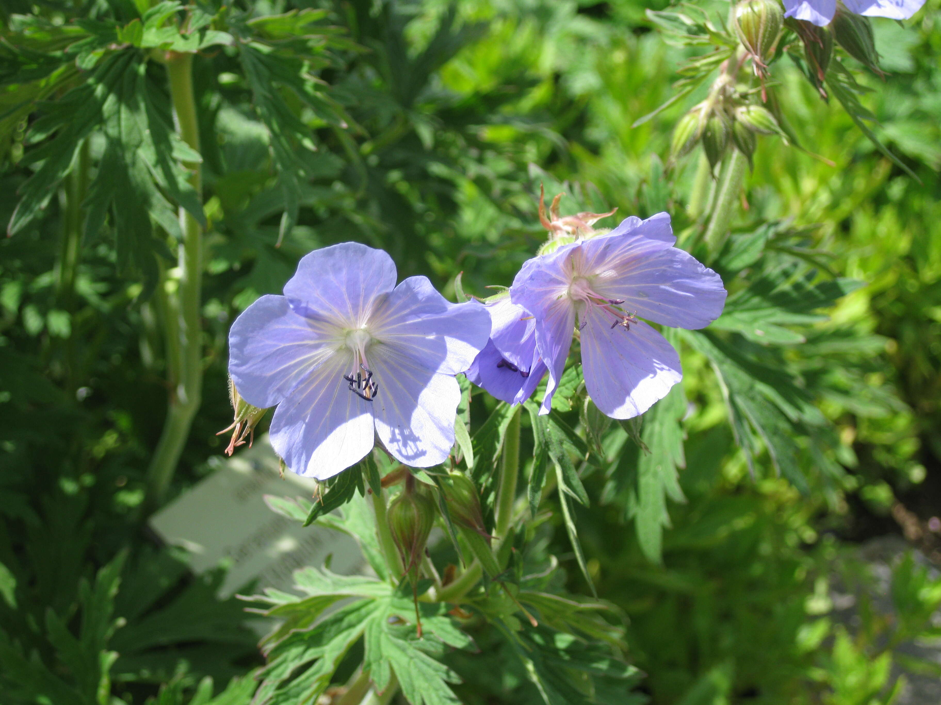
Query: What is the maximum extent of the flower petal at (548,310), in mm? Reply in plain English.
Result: I'd put the flower petal at (548,310) at 23 mm.
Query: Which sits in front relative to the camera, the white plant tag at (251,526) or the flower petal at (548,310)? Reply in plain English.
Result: The flower petal is the nearer one.
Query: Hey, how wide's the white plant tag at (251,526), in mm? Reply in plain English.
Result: That'd be about 49 mm.
